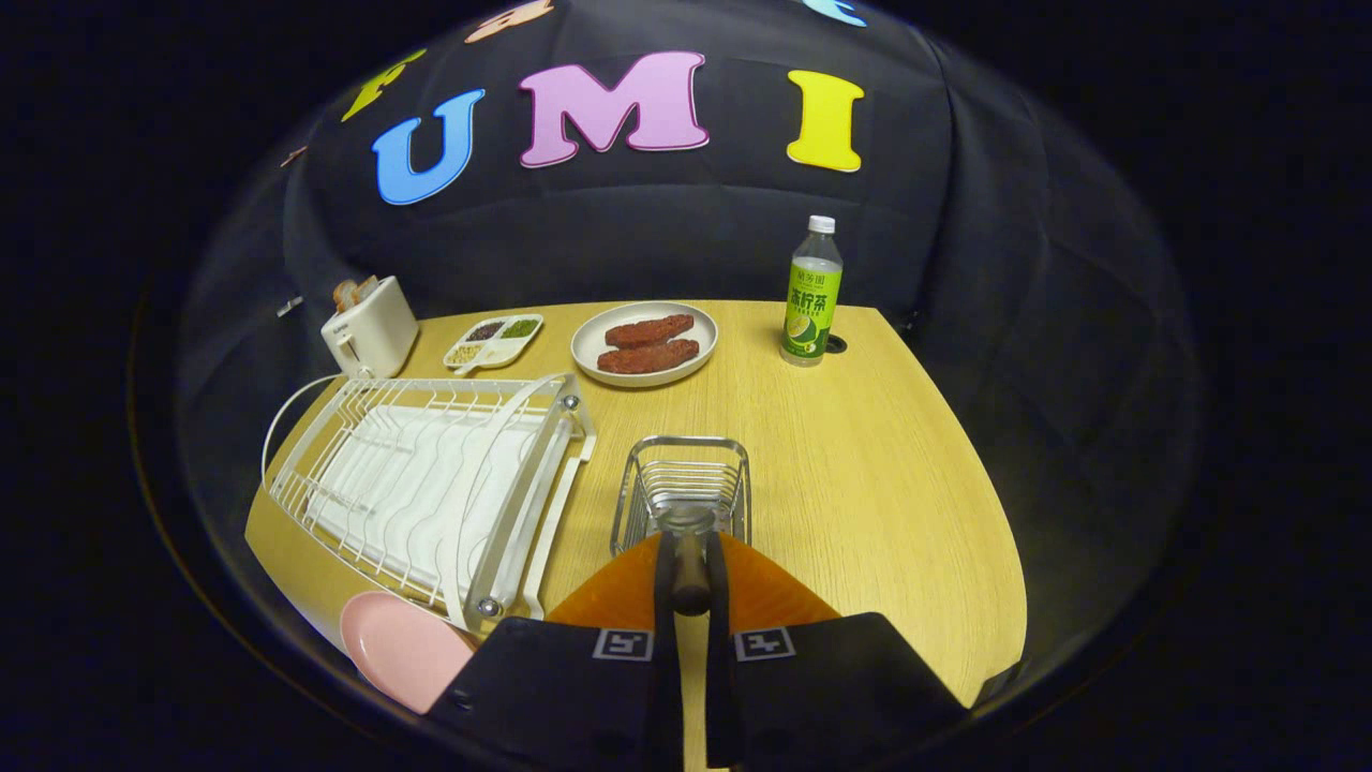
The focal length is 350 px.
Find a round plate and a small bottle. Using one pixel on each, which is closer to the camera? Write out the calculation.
Round plate: pixel (587, 341), depth ≈ 46.6 cm
Small bottle: pixel (817, 264), depth ≈ 33.6 cm
Comparison: 33.6 < 46.6
Closer to the camera: small bottle
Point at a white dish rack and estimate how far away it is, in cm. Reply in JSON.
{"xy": [412, 480], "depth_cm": 27.5}
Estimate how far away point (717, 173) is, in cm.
48.9
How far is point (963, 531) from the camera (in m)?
0.224
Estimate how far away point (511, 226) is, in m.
0.526
